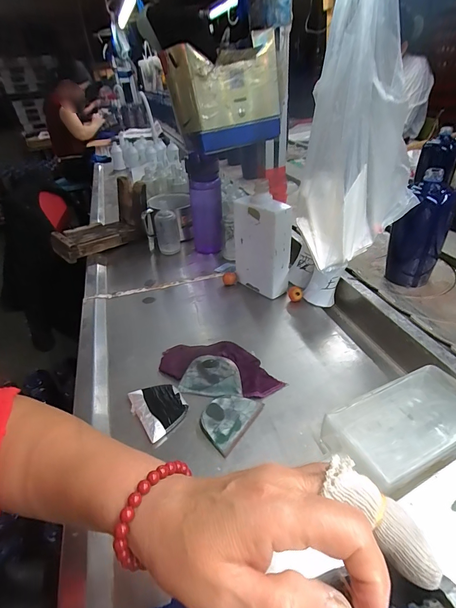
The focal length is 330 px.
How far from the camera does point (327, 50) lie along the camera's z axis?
0.336m

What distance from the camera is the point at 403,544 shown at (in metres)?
0.156

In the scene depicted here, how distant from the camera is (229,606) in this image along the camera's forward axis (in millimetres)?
140

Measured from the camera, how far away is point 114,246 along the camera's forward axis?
84.4 centimetres

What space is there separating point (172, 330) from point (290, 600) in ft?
1.470

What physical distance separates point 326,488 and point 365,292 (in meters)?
0.456

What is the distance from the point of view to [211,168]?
27.16 inches

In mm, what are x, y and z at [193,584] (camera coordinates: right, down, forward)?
(-15, 125, 147)

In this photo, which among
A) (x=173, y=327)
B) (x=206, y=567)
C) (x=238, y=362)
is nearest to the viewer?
(x=206, y=567)

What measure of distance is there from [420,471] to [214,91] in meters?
0.536

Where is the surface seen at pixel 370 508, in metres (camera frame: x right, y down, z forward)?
(0.070, 0.100, 0.161)

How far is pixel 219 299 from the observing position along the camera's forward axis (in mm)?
653

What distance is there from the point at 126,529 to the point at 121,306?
49.6cm

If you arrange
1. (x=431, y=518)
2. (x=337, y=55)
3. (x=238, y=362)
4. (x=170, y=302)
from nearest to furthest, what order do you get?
1. (x=431, y=518)
2. (x=337, y=55)
3. (x=238, y=362)
4. (x=170, y=302)

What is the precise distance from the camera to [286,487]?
16.2 cm

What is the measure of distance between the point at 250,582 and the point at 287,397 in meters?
0.312

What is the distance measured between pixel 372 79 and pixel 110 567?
532mm

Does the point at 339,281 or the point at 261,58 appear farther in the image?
the point at 339,281

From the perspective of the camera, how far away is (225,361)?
0.455 meters

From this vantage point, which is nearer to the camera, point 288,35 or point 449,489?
point 449,489

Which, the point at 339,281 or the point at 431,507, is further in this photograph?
the point at 339,281

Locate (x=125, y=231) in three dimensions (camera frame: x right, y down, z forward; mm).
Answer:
(-272, -194, 877)

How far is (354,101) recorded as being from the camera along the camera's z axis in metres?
0.343
